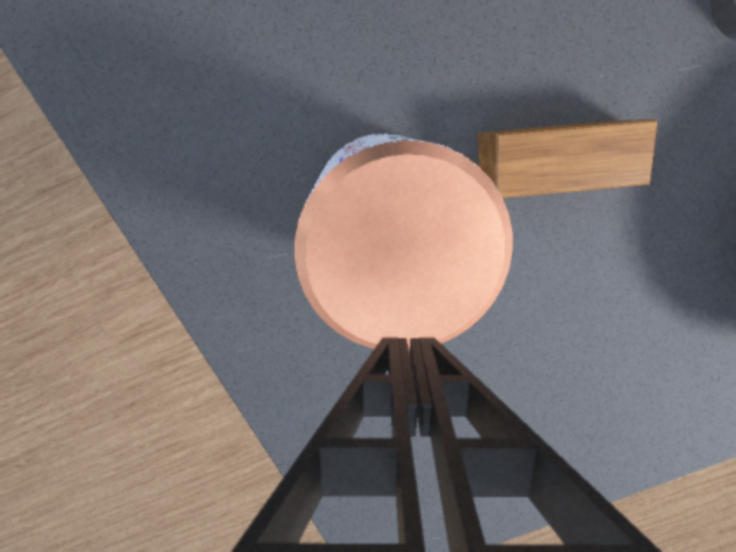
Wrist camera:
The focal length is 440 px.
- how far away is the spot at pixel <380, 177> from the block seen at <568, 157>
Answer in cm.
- 12.4 cm
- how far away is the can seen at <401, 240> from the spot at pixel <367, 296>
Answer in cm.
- 2.2 cm
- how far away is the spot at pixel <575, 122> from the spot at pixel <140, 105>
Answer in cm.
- 23.1 cm
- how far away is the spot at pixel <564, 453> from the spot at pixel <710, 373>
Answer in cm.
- 11.1 cm
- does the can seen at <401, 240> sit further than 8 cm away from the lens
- yep
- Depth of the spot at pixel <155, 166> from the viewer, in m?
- 0.239 m
